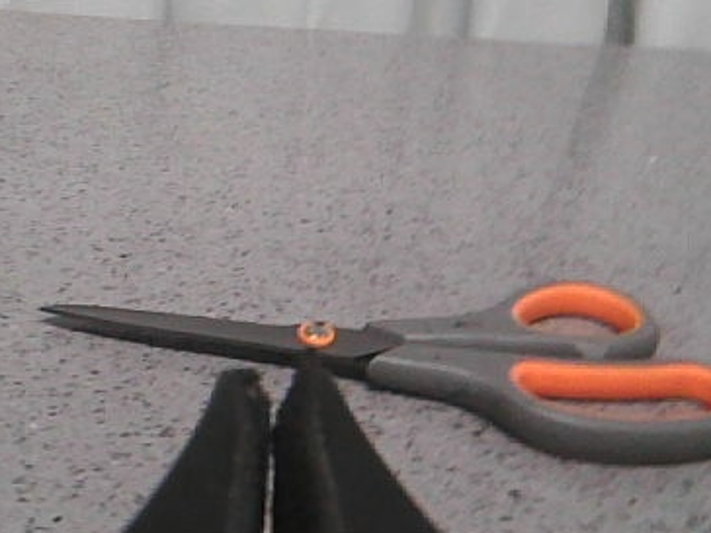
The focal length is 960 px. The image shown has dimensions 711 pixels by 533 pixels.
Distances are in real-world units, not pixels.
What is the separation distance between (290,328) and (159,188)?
114mm

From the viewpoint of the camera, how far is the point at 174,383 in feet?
0.87

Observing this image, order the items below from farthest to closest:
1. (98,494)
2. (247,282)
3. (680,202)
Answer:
(680,202), (247,282), (98,494)

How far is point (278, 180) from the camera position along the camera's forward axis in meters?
0.39

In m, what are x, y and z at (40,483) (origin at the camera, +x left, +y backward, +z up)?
(0.073, -0.225, -0.050)

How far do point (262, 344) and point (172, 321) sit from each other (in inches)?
1.11

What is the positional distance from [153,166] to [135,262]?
0.259 ft

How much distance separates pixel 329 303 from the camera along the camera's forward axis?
1.026 ft

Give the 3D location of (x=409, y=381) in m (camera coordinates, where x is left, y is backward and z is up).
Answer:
(-0.015, -0.274, -0.032)

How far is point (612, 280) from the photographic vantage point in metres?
0.35

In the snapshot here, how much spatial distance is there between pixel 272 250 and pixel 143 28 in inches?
10.76

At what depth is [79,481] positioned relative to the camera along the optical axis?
0.746 feet

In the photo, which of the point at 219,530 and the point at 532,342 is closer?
the point at 219,530

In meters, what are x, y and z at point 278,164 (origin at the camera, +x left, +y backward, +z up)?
(0.032, -0.404, 0.043)

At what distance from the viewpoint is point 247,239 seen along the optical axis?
0.34 meters

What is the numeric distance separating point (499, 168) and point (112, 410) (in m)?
0.23

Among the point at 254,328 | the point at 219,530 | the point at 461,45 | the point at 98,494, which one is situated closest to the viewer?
the point at 219,530

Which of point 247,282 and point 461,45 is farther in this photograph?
point 461,45

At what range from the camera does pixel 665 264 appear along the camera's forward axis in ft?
1.21

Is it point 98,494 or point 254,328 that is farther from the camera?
point 254,328

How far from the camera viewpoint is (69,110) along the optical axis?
42.9 cm

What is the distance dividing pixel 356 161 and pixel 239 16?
22.8cm

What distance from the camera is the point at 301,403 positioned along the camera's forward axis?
0.10 metres
